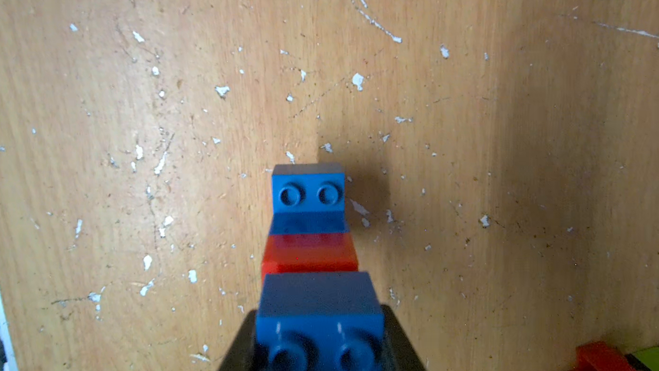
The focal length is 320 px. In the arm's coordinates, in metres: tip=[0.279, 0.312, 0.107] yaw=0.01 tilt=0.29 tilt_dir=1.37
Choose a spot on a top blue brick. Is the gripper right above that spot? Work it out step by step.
Top blue brick: at (307, 187)
Where the gripper would land: (310, 326)
Gap right in the picture: about 0.001 m
Gap up in the picture: about 0.027 m
Picture right, in the arm's axes = (cos(yaw), sin(yaw)) = (cos(0.01), sin(0.01)) = (1.000, 0.010)
Picture up, in the arm's axes = (-sin(yaw), cos(yaw)) = (-0.010, 1.000)
Move = gap right * picture right + gap up * picture up = 0.001 * (1.000, 0.010) + 0.027 * (-0.010, 1.000) = (0.001, 0.027) m
Goal = tip + move = (0.279, 0.312) + (0.001, 0.027) = (0.280, 0.339) m
Distance to move = sqrt(0.001^2 + 0.027^2) = 0.027 m
Lined up (within 0.02 m)? 0.027 >= 0.02, so no
